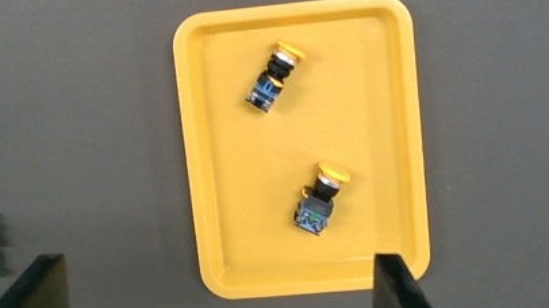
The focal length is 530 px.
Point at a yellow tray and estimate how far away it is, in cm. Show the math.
Pixel: (344, 110)
Endpoints: (289, 4), (318, 290)
Apparent size = sqrt((318 - 289)**2 + (290 - 4)**2) = 287 px
Physical size ~ 33.0 cm
Depth = focal length * physical size / apparent size = 530 * 33.0 / 287 = 60.9 cm
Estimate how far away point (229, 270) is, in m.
0.63
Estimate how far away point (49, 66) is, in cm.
63.1
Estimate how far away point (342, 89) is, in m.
0.61
